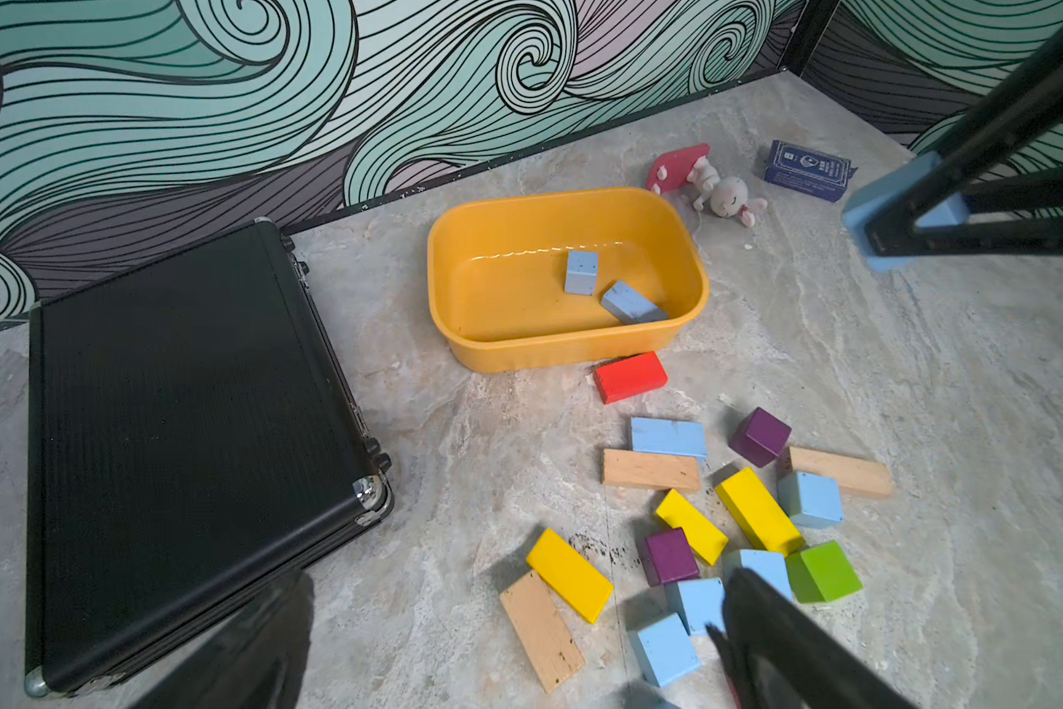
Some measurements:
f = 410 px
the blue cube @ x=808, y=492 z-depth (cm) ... 30.7
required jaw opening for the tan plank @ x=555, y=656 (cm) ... 2.9
